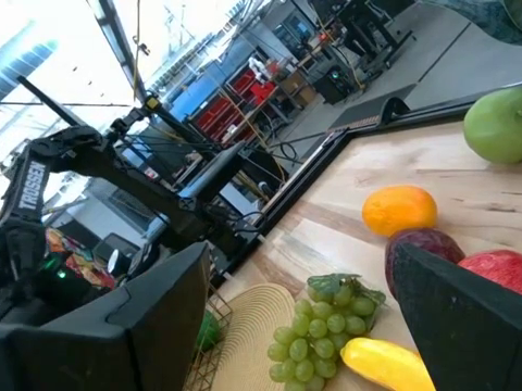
Which sideways error, left or right from the camera's view, does the gripper have when the yellow banana is the reference?

Left.

Which side of the red apple at (504, 266), left or right as the camera sees it, would you poke so that it slides farther from the yellow banana?

Left.

Which direction, right or left, do you sweep the red apple at (504, 266) to get it closer to the gripper, as the camera sees it?

Left.

Compared with the yellow banana, does the red apple at (504, 266) have more room between it and the photo's bottom edge?

Yes.

Could the gripper sweep through the whole right half of the photo and hit the orange-yellow fruit at (400, 207)?

Yes.

Moving from the orange-yellow fruit at (400, 207) to the green apple at (507, 125), does the horizontal pixel coordinate increase?

Yes.

